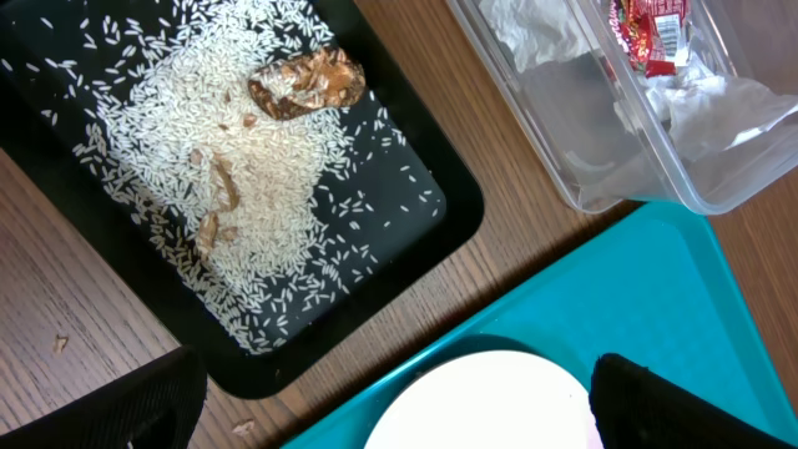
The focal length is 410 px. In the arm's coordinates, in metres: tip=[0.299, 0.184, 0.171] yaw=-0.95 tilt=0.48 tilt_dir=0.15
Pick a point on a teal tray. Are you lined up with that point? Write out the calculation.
Teal tray: pixel (639, 298)
Going straight down, the gripper lands at: (337, 268)
Offset right in the image ~ 0.235 m
Offset up in the image ~ -0.029 m
Image right, in the arm's axes = (cos(yaw), sin(yaw)) = (cos(-0.95), sin(-0.95)) = (0.582, -0.813)
Image up, in the arm's axes = (-sin(yaw), cos(yaw)) = (0.813, 0.582)
Move = offset right * image right + offset up * image up = 0.235 * (0.582, -0.813) + (-0.029) * (0.813, 0.582) = (0.113, -0.208) m
New position = tip + move = (0.299, 0.184) + (0.113, -0.208) = (0.412, -0.024) m
Distance to move = sqrt(0.113**2 + (-0.208)**2) = 0.237 m
Lined up (within 0.02 m)? 0.237 >= 0.02, so no
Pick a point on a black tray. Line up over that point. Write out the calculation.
Black tray: pixel (253, 376)
Going straight down, the gripper lands at: (337, 268)
Offset right in the image ~ -0.051 m
Offset up in the image ~ -0.061 m
Image right, in the arm's axes = (cos(yaw), sin(yaw)) = (cos(-0.95), sin(-0.95)) = (0.582, -0.813)
Image up, in the arm's axes = (-sin(yaw), cos(yaw)) = (0.813, 0.582)
Move = offset right * image right + offset up * image up = -0.051 * (0.582, -0.813) + (-0.061) * (0.813, 0.582) = (-0.079, 0.006) m
New position = tip + move = (0.299, 0.184) + (-0.079, 0.006) = (0.220, 0.190) m
Distance to move = sqrt((-0.079)**2 + 0.006**2) = 0.079 m
Already lined up (within 0.02 m)? 0.079 >= 0.02, so no
